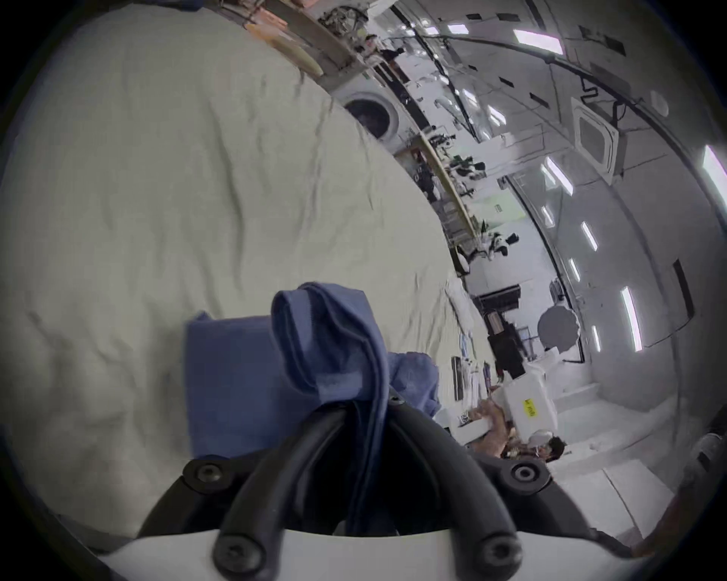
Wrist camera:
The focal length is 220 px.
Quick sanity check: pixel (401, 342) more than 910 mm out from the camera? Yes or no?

No.

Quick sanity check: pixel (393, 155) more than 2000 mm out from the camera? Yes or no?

No.

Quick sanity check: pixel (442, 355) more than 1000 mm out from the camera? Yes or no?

No.

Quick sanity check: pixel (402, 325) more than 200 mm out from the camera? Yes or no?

Yes.

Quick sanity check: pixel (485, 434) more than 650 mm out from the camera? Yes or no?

No.

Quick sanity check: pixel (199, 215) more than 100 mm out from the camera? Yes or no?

Yes.

